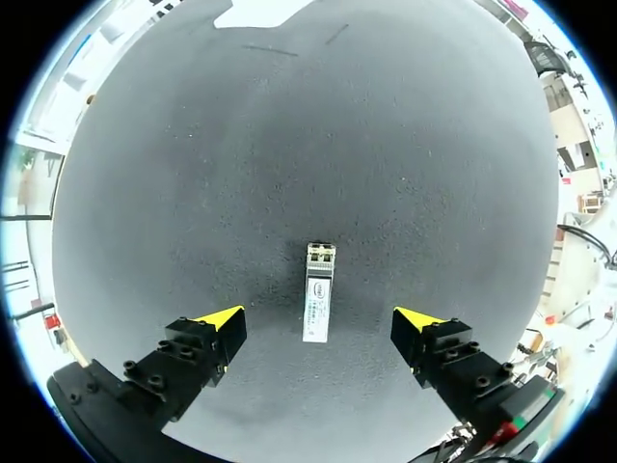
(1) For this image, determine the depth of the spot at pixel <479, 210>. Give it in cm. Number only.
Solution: 10.9
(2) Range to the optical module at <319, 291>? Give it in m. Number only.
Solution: 0.101
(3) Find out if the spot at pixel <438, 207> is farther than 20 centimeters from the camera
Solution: no
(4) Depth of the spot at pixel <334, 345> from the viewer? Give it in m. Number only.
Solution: 0.107
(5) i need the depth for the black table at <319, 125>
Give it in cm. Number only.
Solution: 10.5
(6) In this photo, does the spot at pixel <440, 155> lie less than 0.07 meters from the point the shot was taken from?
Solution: no
